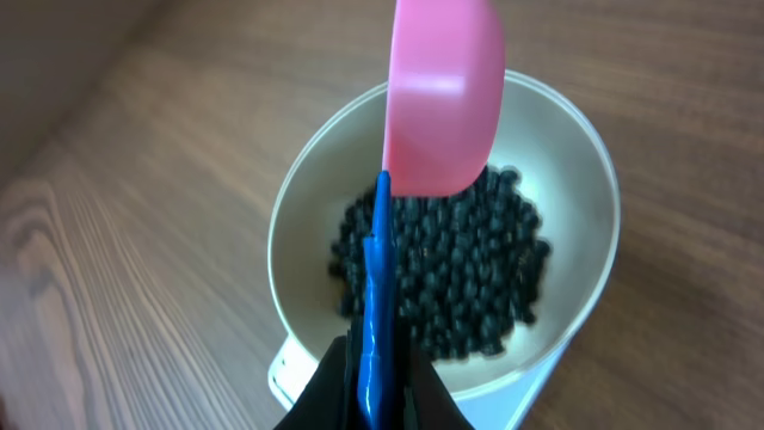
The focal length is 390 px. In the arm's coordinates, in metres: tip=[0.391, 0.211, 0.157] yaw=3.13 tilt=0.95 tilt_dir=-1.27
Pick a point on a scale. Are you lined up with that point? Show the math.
Scale: at (494, 411)
Where the gripper would land if lowered straight down: (461, 380)
Offset right in the image: about 0.006 m
Offset up in the image: about -0.013 m
Image right, in the arm's axes = (cos(yaw), sin(yaw)) = (cos(3.13), sin(3.13)) = (-1.000, 0.012)
Image up, in the arm's axes = (-sin(yaw), cos(yaw)) = (-0.012, -1.000)
Move = offset right * image right + offset up * image up = 0.006 * (-1.000, 0.012) + (-0.013) * (-0.012, -1.000) = (-0.006, 0.013) m
Target = tip + move = (0.391, 0.211) + (-0.006, 0.013) = (0.385, 0.224) m
Distance to move = sqrt((-0.006)^2 + 0.013^2) = 0.014 m
Lined up (within 0.02 m)? 0.014 < 0.02, so yes
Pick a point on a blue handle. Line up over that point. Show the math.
Blue handle: at (375, 372)
Where the gripper would land if lowered straight down: (461, 380)
Offset right in the image: about 0.009 m, ignoring height (the point only appears left of the landing spot because of the viewpoint)
Offset up in the image: about -0.006 m, ignoring height (the point only appears above the landing spot because of the viewpoint)
Image right, in the arm's axes = (cos(yaw), sin(yaw)) = (cos(3.13), sin(3.13)) = (-1.000, 0.012)
Image up, in the arm's axes = (-sin(yaw), cos(yaw)) = (-0.012, -1.000)
Move = offset right * image right + offset up * image up = 0.009 * (-1.000, 0.012) + (-0.006) * (-0.012, -1.000) = (-0.009, 0.006) m
Target = tip + move = (0.391, 0.211) + (-0.009, 0.006) = (0.382, 0.217) m
Distance to move = sqrt((-0.009)^2 + 0.006^2) = 0.011 m
Lined up to begin with (within 0.02 m)? 0.011 < 0.02, so yes
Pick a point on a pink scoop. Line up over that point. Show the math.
Pink scoop: at (447, 55)
Where the gripper would land if lowered straight down: (461, 380)
Offset right in the image: about 0.026 m, ignoring height (the point only appears left of the landing spot because of the viewpoint)
Offset up in the image: about 0.075 m
Image right, in the arm's axes = (cos(yaw), sin(yaw)) = (cos(3.13), sin(3.13)) = (-1.000, 0.012)
Image up, in the arm's axes = (-sin(yaw), cos(yaw)) = (-0.012, -1.000)
Move = offset right * image right + offset up * image up = 0.026 * (-1.000, 0.012) + 0.075 * (-0.012, -1.000) = (-0.027, -0.075) m
Target = tip + move = (0.391, 0.211) + (-0.027, -0.075) = (0.364, 0.136) m
Distance to move = sqrt((-0.027)^2 + (-0.075)^2) = 0.080 m
Lined up to begin with (within 0.02 m)? 0.080 >= 0.02, so no
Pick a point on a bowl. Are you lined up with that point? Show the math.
Bowl: at (547, 143)
Where the gripper would land if lowered straight down: (461, 380)
Offset right in the image: about 0.055 m
Offset up in the image: about 0.108 m
Image right, in the arm's axes = (cos(yaw), sin(yaw)) = (cos(3.13), sin(3.13)) = (-1.000, 0.012)
Image up, in the arm's axes = (-sin(yaw), cos(yaw)) = (-0.012, -1.000)
Move = offset right * image right + offset up * image up = 0.055 * (-1.000, 0.012) + 0.108 * (-0.012, -1.000) = (-0.056, -0.107) m
Target = tip + move = (0.391, 0.211) + (-0.056, -0.107) = (0.335, 0.104) m
Distance to move = sqrt((-0.056)^2 + (-0.107)^2) = 0.121 m
Lined up (within 0.02 m)? 0.121 >= 0.02, so no
